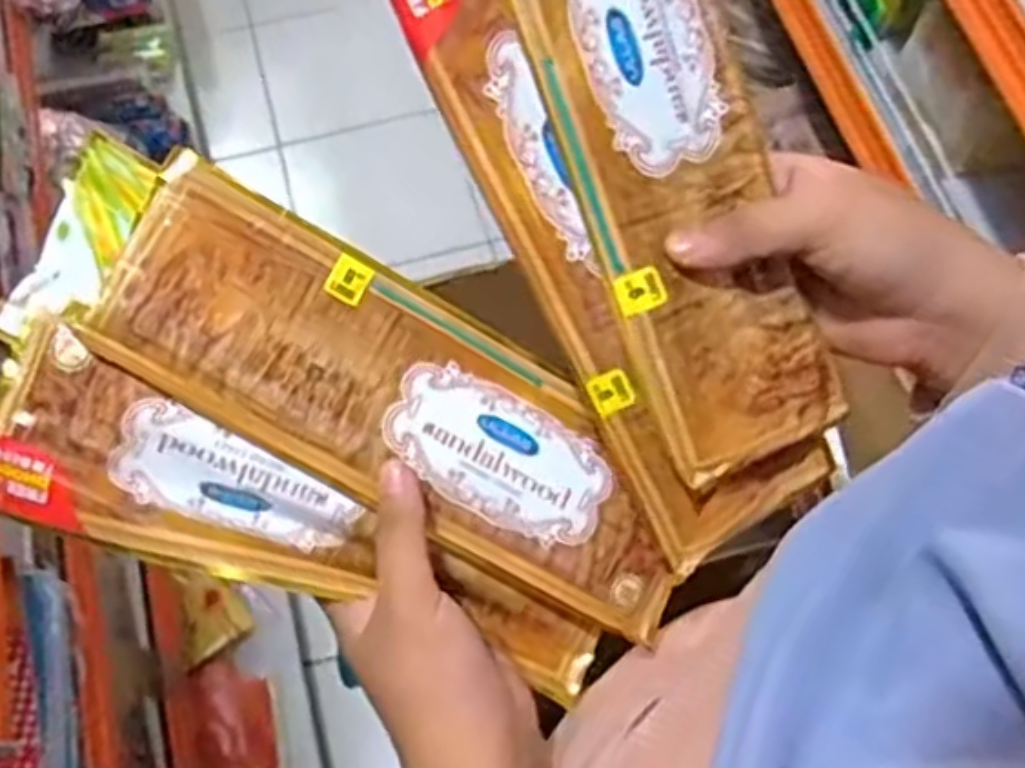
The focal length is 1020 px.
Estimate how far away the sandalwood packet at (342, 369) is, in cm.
41.5
